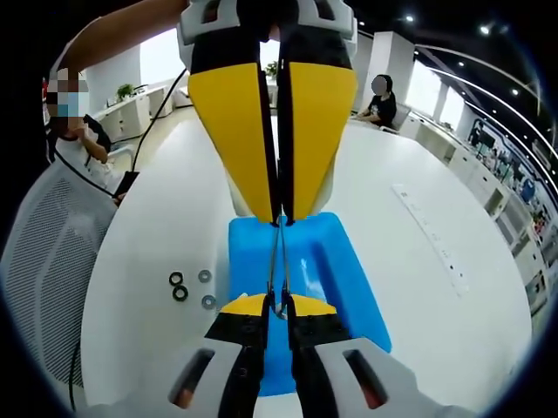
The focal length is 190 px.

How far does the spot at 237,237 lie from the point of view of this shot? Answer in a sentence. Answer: Its depth is about 18.6 cm.
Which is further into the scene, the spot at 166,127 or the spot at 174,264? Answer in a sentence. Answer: The spot at 166,127 is farther.
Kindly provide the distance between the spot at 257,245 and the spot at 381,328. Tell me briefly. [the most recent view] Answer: Approximately 16.0 cm.
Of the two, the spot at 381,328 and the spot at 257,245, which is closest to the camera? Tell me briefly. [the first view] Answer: The spot at 381,328.
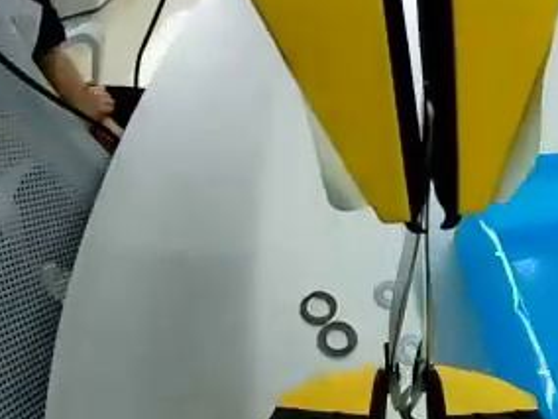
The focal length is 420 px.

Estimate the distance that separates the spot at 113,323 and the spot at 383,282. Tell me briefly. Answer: About 15.4 cm, straight-line.
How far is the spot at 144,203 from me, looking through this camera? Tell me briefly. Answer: Looks like 27.4 cm.
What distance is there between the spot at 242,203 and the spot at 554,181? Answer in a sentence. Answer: I get 18.7 cm.
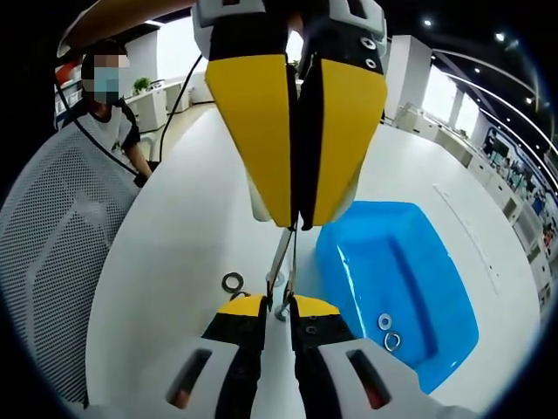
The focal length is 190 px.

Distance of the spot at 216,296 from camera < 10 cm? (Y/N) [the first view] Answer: N
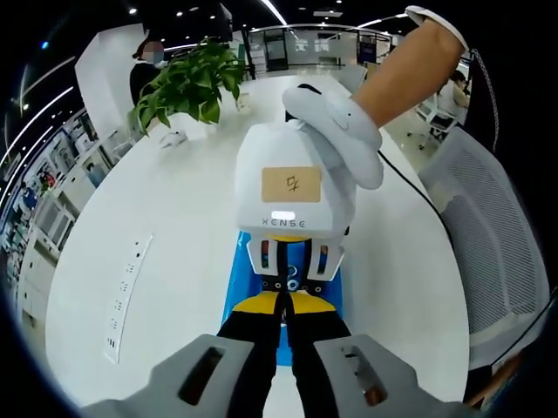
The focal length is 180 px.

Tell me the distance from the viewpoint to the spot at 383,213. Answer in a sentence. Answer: Its depth is about 28.6 cm.
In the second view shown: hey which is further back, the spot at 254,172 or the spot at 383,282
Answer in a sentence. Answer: That's the spot at 254,172.
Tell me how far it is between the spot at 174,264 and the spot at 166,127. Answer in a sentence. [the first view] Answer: I'd say 336.3 cm.
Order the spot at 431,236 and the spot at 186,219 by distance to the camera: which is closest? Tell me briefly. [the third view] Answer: Looks like the spot at 431,236.
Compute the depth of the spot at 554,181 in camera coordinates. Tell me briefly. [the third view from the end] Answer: Close to 18.9 cm.
